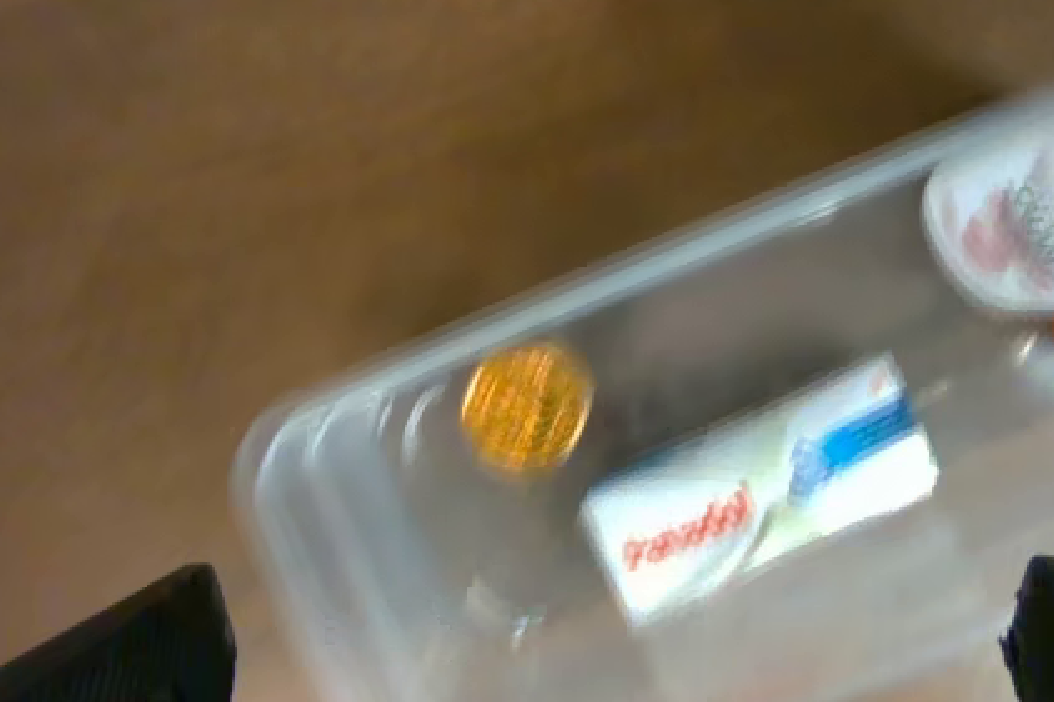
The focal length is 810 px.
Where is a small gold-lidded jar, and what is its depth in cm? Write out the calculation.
Position in the image: (530, 390)
Endpoints: (495, 466), (555, 346)
Size in the image = √((555 - 495)² + (466 - 346)²) = 134 px
Physical size ≈ 4.4 cm
Distance = focal length · physical size / size in the image = 810 · 4.4 / 134 = 26.6 cm
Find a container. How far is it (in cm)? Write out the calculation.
Position in the image: (480, 663)
Endpoints: (756, 203), (944, 658)
Size in the image = √((944 - 756)² + (658 - 203)²) = 492 px
Physical size ≈ 19.9 cm
Distance = focal length · physical size / size in the image = 810 · 19.9 / 492 = 32.8 cm
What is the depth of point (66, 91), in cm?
30.0
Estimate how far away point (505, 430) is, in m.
0.261
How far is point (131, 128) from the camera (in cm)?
30.1
